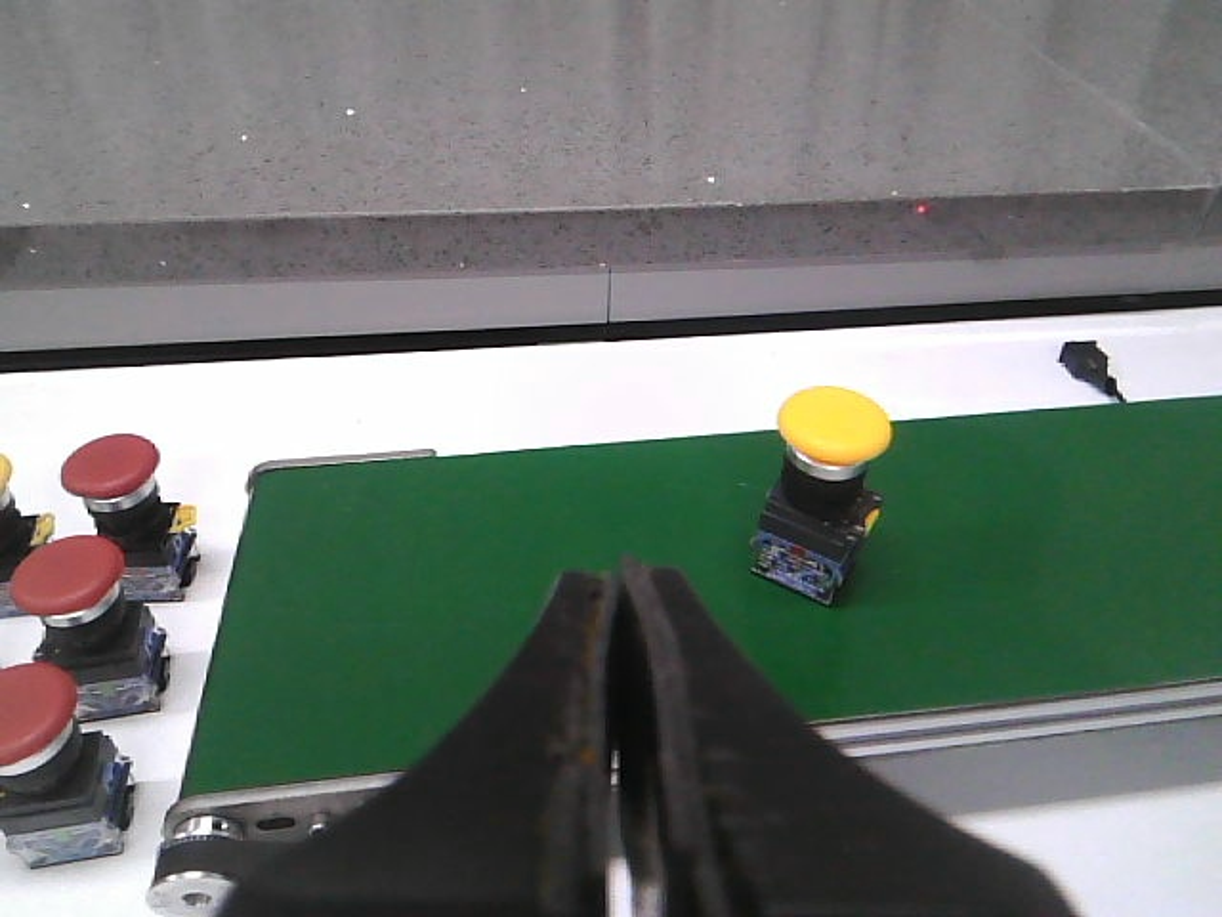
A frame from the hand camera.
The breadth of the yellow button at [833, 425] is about 4 centimeters.
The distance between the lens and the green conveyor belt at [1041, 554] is 37 centimeters.
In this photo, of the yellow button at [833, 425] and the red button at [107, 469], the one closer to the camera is the yellow button.
